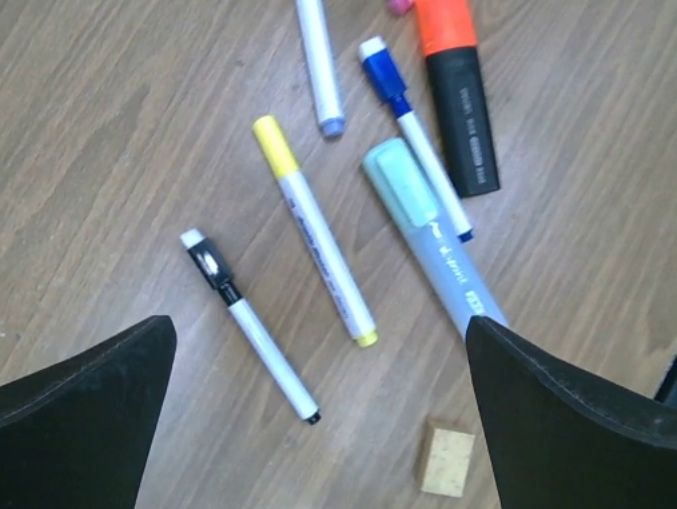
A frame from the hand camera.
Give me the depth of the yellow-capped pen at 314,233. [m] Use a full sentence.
The yellow-capped pen at 314,233 sits 0.256 m from the camera.
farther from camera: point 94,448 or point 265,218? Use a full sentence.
Given point 94,448 and point 265,218, the farther one from the lens is point 265,218.
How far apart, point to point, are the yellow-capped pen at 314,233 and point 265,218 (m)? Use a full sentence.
In the real scene, the yellow-capped pen at 314,233 and point 265,218 are separated by 0.027 m, point to point.
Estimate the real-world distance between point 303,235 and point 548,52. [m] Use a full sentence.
A straight line from point 303,235 to point 548,52 would be 0.165 m long.
